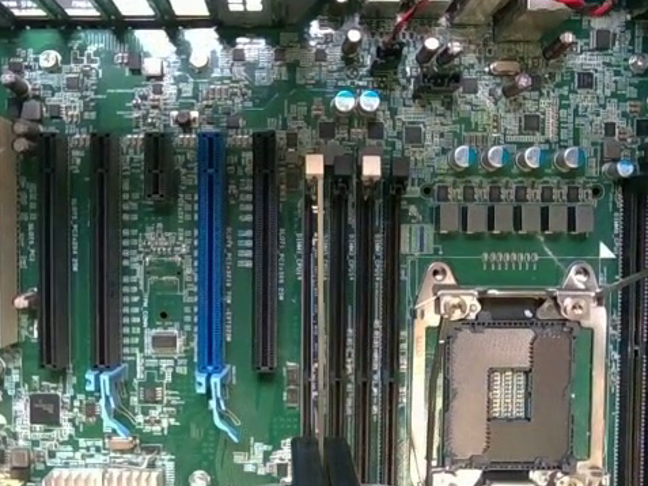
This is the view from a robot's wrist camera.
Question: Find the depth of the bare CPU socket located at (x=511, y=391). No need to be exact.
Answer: 21 cm.

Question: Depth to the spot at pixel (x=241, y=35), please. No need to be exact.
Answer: 21 cm, roughly.

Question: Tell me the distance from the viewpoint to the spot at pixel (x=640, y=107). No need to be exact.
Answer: 22 cm from the camera.

